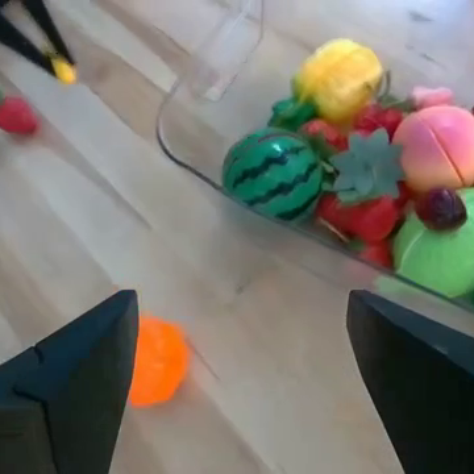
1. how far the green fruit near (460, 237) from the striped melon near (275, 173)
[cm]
9.9
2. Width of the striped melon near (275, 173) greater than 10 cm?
No.
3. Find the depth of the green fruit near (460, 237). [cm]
21.1
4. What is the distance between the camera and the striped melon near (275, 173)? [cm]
24.0
